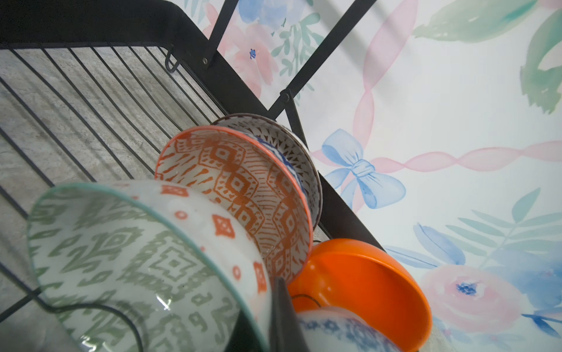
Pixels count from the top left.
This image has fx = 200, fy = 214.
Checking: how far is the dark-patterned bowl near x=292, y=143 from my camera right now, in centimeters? 13.9
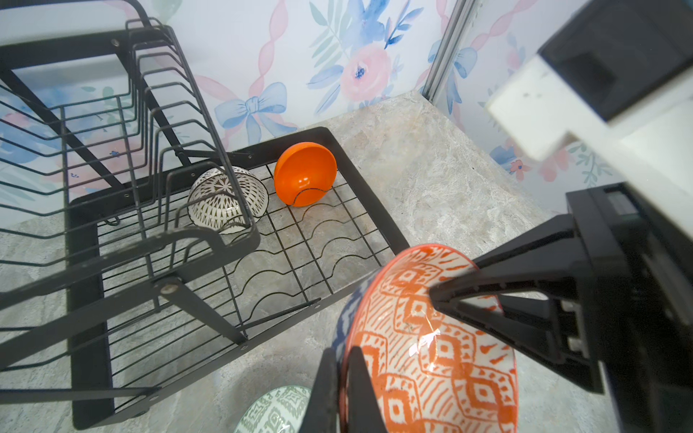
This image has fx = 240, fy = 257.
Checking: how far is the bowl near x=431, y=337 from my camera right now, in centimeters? 15.0
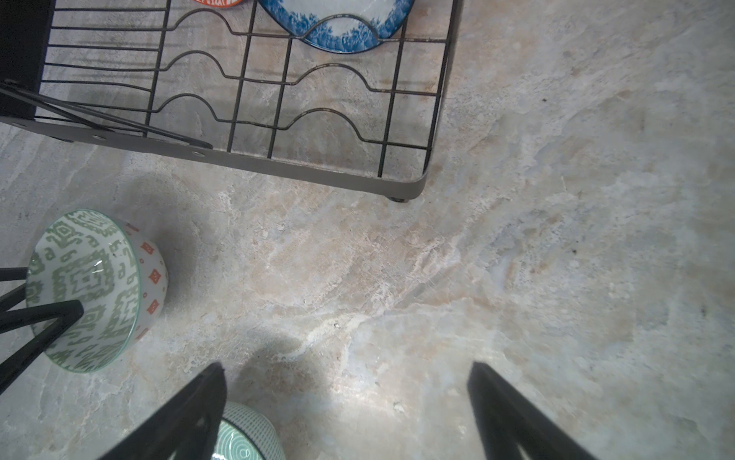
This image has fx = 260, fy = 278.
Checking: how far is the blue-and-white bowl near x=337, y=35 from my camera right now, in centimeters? 21.0
